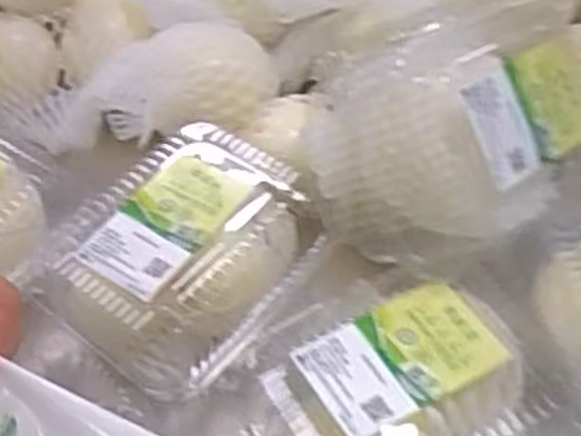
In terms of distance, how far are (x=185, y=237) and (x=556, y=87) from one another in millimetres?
226

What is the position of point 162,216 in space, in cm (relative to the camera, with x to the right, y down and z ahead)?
(-7.7, -0.1, 52.4)

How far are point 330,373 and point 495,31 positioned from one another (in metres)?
0.213

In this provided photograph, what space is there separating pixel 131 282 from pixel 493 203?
203 mm

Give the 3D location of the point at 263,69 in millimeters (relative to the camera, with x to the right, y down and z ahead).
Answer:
(-21, -107, 648)

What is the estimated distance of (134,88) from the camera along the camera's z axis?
0.613 metres

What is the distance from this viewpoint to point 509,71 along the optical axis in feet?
1.635

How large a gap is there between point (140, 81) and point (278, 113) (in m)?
0.100

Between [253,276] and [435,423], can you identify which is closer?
[435,423]

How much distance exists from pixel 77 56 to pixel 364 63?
270 millimetres

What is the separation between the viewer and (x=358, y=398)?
45.6 centimetres

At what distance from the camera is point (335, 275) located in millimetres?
531

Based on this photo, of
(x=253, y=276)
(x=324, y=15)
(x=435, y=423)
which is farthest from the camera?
(x=324, y=15)

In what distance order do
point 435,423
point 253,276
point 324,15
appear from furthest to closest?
point 324,15 → point 253,276 → point 435,423

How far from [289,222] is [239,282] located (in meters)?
0.050

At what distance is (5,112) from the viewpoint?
2.186ft

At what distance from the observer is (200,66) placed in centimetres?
62.2

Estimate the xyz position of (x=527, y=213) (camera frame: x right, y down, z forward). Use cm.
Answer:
(12.8, -0.2, 50.3)

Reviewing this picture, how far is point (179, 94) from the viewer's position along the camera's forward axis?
2.020 ft

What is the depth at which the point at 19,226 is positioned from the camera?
53.9cm

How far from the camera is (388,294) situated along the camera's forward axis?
0.516 meters
